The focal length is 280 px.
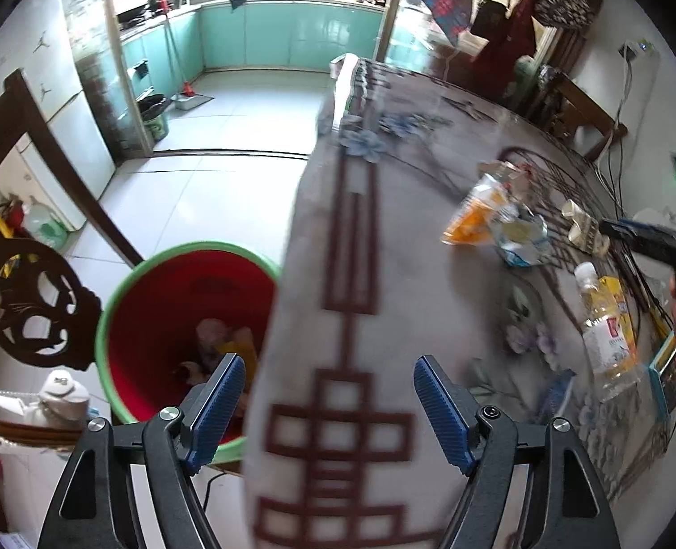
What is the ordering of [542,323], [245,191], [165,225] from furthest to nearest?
[245,191], [165,225], [542,323]

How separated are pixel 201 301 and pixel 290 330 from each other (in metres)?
0.25

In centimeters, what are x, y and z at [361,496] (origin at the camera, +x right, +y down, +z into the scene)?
(1.7, 14.8, 13.8)

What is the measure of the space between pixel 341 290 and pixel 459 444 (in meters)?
0.15

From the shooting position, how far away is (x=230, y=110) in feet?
5.06

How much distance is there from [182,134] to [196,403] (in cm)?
185.9

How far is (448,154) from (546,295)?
0.22m

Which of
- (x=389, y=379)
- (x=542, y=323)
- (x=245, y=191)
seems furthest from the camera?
(x=245, y=191)

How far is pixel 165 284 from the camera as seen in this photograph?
1.011 ft

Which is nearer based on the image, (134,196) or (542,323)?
(542,323)

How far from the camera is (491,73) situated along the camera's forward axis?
0.75 metres

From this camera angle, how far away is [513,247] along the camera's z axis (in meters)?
0.25

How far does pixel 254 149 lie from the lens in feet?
4.43

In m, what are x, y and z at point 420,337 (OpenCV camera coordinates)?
(0.063, 0.048, 0.199)

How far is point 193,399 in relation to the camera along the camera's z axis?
7.6cm

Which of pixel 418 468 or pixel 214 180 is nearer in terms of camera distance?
pixel 418 468

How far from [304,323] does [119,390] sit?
228mm

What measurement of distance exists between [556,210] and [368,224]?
0.34 m

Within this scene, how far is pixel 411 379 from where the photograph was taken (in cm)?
18.3

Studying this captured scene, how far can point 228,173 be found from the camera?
124.4cm

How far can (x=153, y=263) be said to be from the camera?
10.89 inches

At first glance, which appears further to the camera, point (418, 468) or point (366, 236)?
point (366, 236)

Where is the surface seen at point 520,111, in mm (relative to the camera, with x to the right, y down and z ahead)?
(819, -729, 859)
